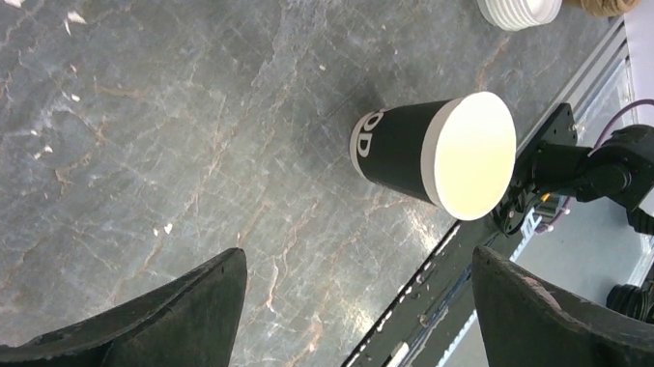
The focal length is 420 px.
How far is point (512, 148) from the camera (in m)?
0.310
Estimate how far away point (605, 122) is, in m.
0.653
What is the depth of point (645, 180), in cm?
41.9
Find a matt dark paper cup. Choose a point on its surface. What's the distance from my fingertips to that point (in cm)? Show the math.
Where the fingertips would meet: pixel (356, 254), depth ≈ 14.9 cm
Matt dark paper cup: pixel (431, 148), depth ≈ 26.5 cm
Ahead = object depth − fingertip depth = 26.5 − 14.9 = 11.6 cm
Right of the fingertips ≈ 4.6 cm
Down from the fingertips ≈ -5.3 cm
Distance = √(ahead² + right² + down²) = √(11.6² + 4.6² + (-5.3)²) = 13.6 cm
